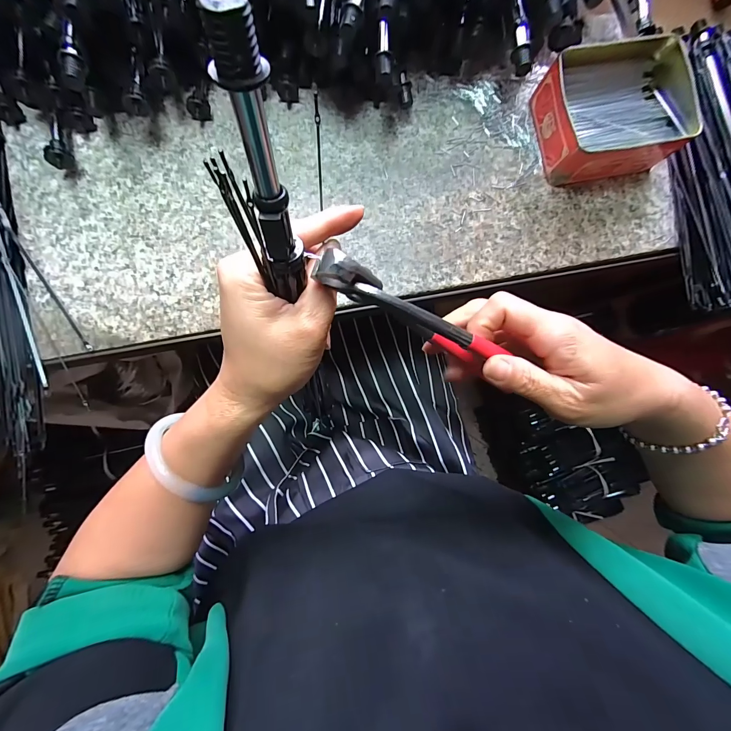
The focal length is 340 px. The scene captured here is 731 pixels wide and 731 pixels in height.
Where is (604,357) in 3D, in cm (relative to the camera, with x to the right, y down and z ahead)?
(13.1, -0.5, 18.5)

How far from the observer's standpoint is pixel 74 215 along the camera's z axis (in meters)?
0.31

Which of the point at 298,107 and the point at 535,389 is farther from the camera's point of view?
the point at 298,107

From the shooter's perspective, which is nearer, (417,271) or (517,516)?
(517,516)

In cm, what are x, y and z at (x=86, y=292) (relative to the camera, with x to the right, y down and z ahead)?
(-25.1, -6.5, 30.4)

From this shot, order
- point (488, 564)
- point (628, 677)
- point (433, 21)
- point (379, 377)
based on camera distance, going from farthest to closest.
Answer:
point (379, 377), point (433, 21), point (488, 564), point (628, 677)

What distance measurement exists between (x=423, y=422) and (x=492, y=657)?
0.27m

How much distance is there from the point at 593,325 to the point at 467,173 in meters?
0.74

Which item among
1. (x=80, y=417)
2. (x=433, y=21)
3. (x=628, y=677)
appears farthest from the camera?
(x=80, y=417)

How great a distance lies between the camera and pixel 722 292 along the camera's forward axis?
0.32m

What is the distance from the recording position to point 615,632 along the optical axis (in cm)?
18.1

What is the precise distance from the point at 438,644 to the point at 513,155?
406mm

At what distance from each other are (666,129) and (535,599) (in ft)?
1.39

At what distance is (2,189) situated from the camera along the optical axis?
0.991ft

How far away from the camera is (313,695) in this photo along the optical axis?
16.1 centimetres

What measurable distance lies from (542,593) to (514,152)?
0.38 metres

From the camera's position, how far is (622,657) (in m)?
0.17

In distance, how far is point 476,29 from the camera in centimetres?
29.3

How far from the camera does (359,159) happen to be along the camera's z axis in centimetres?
32.7

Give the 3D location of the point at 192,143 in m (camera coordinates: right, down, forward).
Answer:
(-0.163, -0.209, 0.318)

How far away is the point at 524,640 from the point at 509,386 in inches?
5.36

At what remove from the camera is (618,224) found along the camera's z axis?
13.34 inches
